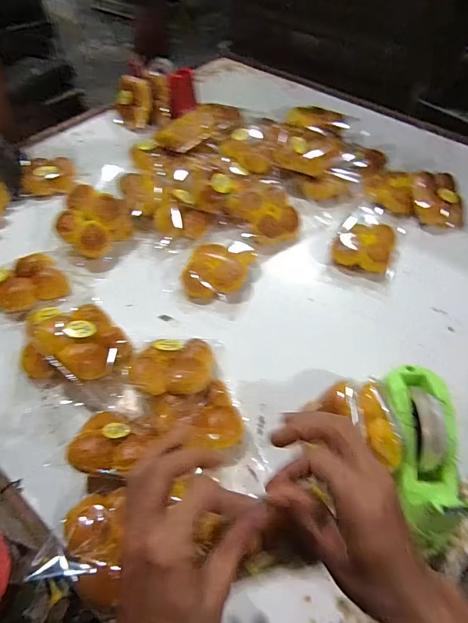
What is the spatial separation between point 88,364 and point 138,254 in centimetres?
28.8

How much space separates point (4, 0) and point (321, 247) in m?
2.121

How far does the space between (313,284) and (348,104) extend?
73.5 centimetres

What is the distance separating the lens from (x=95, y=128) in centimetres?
105.5

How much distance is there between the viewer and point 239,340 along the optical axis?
620mm

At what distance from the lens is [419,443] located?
411 mm

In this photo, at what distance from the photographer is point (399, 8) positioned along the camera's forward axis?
44.30 inches

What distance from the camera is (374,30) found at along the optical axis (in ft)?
3.934

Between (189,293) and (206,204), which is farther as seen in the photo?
(206,204)

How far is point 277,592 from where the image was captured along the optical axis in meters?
0.399

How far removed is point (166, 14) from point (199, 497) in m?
1.882

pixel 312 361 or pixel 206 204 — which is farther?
pixel 206 204

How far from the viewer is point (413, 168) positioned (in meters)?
0.893

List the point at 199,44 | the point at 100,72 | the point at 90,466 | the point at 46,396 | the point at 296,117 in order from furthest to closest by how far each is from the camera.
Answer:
1. the point at 100,72
2. the point at 199,44
3. the point at 296,117
4. the point at 46,396
5. the point at 90,466

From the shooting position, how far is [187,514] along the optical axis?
21.6cm

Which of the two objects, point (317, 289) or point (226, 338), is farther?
point (317, 289)

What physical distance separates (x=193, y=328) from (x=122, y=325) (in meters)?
0.111

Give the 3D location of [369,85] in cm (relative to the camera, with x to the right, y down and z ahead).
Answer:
(43.3, -70.8, 130.3)

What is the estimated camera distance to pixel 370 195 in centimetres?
82.5

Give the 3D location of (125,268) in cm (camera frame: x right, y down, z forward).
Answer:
(-19.6, -7.3, 71.7)

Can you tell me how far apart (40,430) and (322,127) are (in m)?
0.861

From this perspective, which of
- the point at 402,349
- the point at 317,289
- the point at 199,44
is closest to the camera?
the point at 402,349

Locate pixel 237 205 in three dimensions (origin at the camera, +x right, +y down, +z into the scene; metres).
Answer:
(0.007, -0.198, 0.762)
